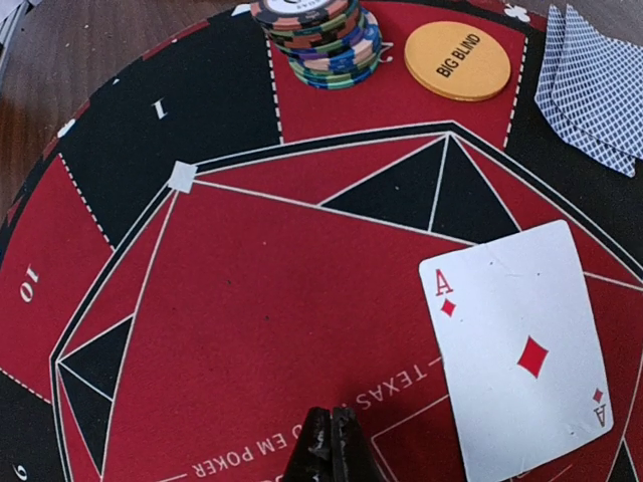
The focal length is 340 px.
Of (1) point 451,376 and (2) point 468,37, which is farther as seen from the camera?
(2) point 468,37

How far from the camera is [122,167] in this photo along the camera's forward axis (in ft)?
0.47

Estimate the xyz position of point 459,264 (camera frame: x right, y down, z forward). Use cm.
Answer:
(4.5, 0.9, 11.0)

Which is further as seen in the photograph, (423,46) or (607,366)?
(423,46)

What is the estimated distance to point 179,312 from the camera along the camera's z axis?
0.391ft

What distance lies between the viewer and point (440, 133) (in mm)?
124

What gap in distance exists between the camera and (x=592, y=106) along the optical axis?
0.11m

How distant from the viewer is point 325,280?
115mm

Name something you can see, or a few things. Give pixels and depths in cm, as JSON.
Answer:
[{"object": "orange BIG BLIND disc", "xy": [457, 60], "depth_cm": 12.8}]

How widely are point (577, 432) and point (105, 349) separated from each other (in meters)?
0.19

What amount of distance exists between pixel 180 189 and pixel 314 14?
0.284ft

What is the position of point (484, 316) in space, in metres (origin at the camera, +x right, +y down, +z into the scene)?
(0.053, 0.026, 0.104)

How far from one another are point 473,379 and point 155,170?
15.2 cm

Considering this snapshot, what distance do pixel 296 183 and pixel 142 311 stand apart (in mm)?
80

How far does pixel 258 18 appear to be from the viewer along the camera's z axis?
10.5 cm

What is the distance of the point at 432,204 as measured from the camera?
11.7 cm

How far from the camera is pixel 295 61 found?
131 millimetres

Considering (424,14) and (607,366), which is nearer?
(607,366)
